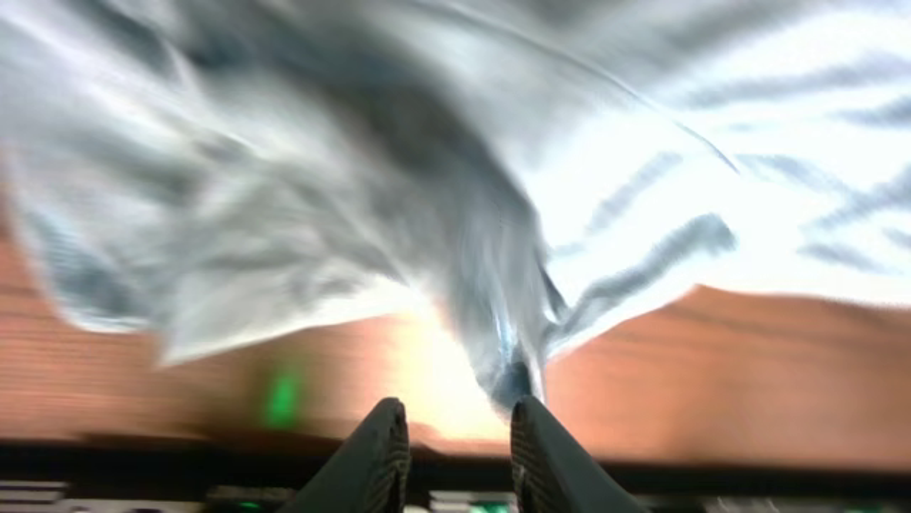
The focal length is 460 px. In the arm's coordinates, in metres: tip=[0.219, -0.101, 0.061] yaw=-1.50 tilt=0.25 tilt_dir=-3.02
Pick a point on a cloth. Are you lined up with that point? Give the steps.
Cloth: at (308, 163)
Where the gripper would land: (454, 226)
Gap right in the picture ≈ -0.042 m
Gap up in the picture ≈ 0.021 m
Picture right, in the arm's axes = (cos(yaw), sin(yaw)) = (cos(-1.50), sin(-1.50)) = (0.071, -0.997)
Picture up, in the arm's axes = (-sin(yaw), cos(yaw)) = (0.997, 0.071)
Move = gap right × picture right + gap up × picture up = -0.042 × (0.071, -0.997) + 0.021 × (0.997, 0.071) = (0.018, 0.043) m
Target = tip + move = (0.219, -0.101) + (0.018, 0.043) = (0.237, -0.058) m
Distance to move = √(0.018² + 0.043²) = 0.047 m
Lined up (within 0.02 m)? 0.047 ≥ 0.02, so no
